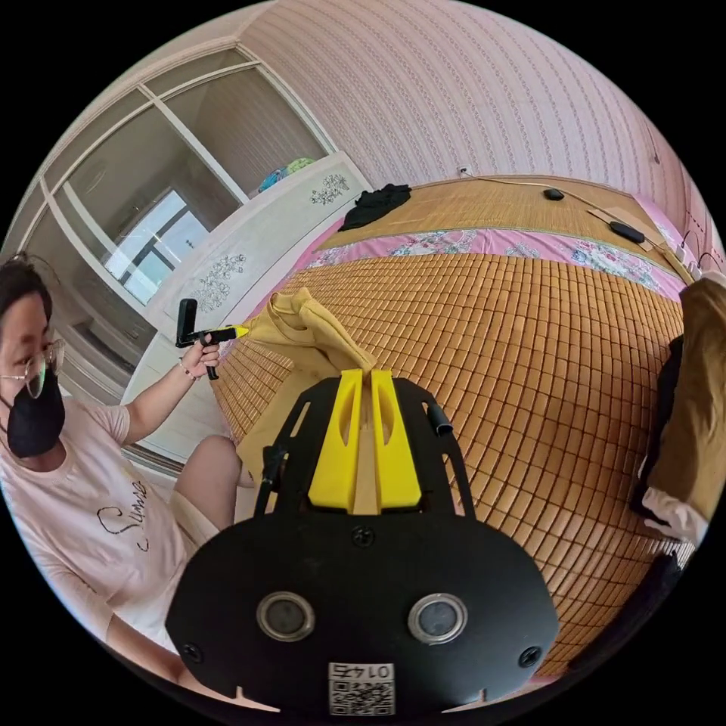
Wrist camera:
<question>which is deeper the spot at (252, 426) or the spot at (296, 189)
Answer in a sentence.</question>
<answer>Given the spot at (252, 426) and the spot at (296, 189), the farther one from the lens is the spot at (296, 189).</answer>
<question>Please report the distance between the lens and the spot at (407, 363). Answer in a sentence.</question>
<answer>The range from the camera to the spot at (407, 363) is 1.6 feet.</answer>
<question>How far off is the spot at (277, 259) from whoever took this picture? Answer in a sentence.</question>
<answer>The picture puts the spot at (277, 259) at a depth of 4.2 feet.</answer>
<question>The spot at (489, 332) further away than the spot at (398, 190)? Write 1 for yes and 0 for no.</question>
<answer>0</answer>
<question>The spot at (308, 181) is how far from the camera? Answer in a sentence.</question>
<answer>Relative to the camera, the spot at (308, 181) sits at a depth of 4.1 feet.</answer>
